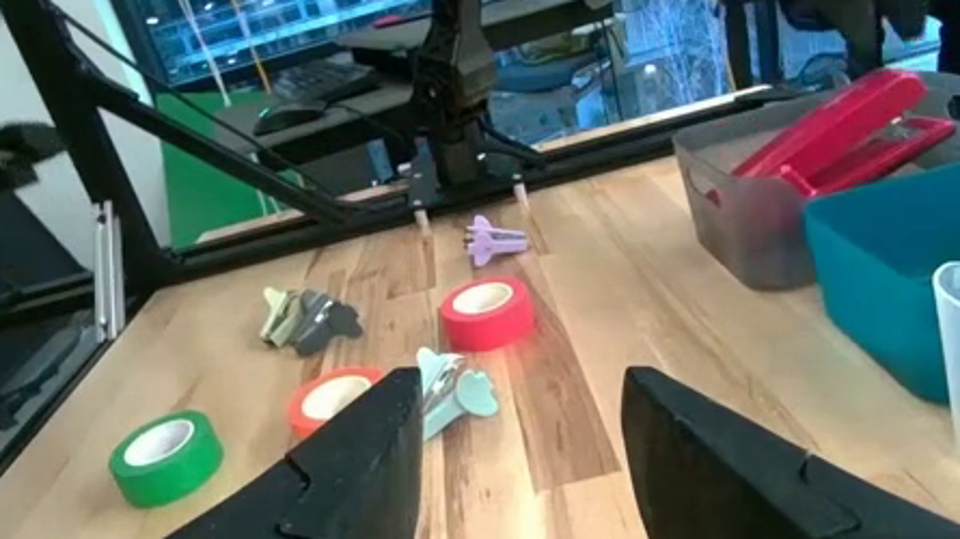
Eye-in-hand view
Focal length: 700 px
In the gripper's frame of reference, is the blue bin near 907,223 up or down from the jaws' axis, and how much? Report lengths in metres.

down by 0.057 metres

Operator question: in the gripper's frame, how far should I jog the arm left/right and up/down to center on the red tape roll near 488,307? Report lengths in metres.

right by 0.004 metres and down by 0.138 metres

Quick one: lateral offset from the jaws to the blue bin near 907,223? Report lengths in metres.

right by 0.245 metres

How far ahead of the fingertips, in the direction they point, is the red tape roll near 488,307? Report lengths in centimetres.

around 35.6 centimetres

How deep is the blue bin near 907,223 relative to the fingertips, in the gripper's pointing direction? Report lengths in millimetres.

around 290 millimetres

